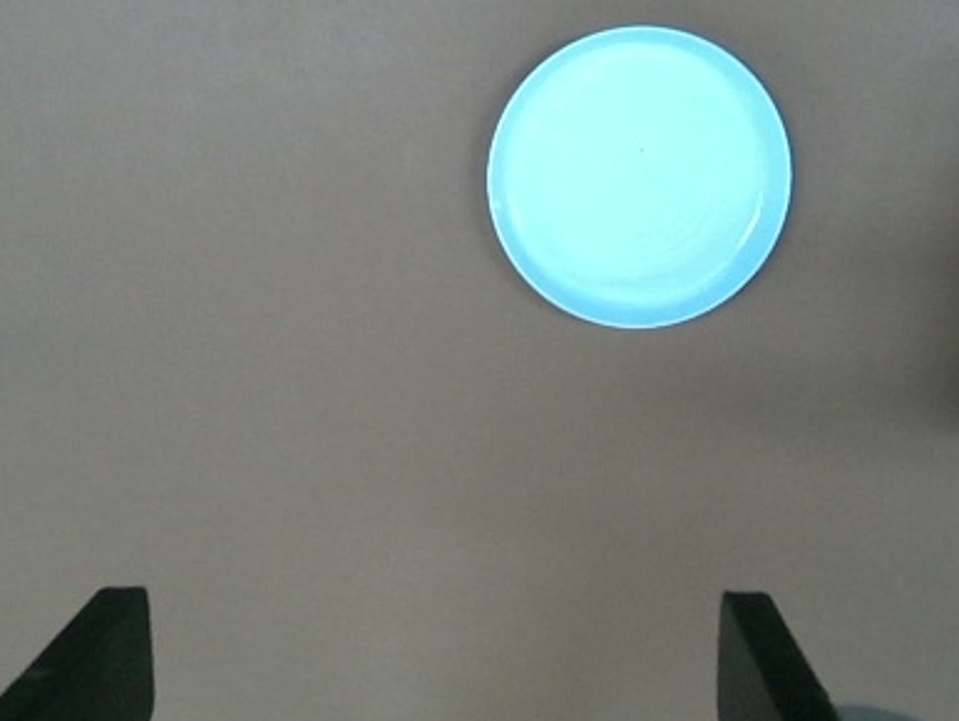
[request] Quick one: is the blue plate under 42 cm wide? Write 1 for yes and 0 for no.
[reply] 1
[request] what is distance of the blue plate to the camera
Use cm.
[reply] 60.4
